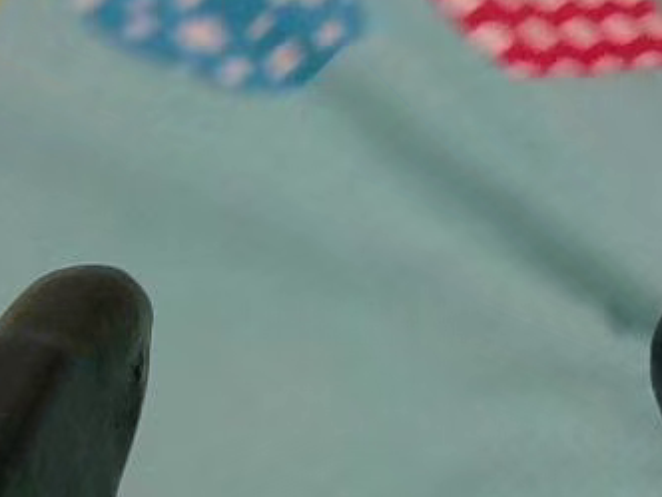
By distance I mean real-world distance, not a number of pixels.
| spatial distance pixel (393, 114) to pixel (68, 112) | 11.5 cm |
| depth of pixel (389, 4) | 35.4 cm |
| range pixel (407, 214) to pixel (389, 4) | 12.7 cm |
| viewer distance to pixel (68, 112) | 26.7 cm |
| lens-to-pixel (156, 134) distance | 26.9 cm |
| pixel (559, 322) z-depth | 25.2 cm |
